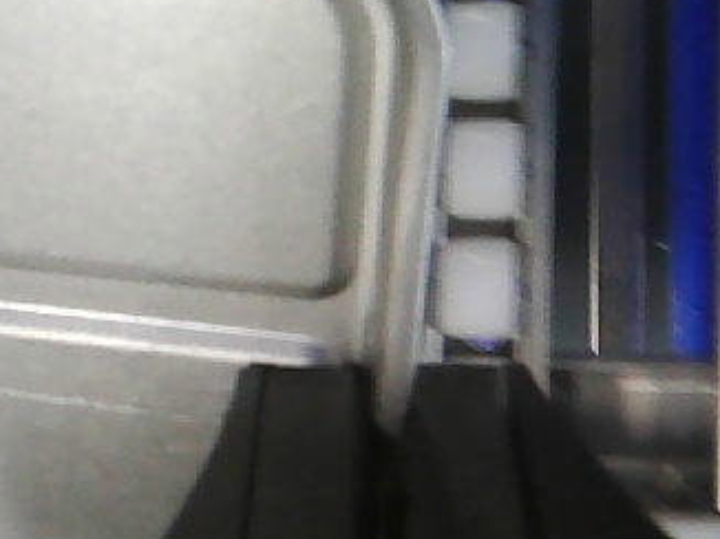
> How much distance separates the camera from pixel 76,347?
0.131m
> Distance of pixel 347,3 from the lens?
0.118m
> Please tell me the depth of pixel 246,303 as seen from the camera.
0.126m
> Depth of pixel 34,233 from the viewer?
0.129m
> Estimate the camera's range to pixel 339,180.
0.125m
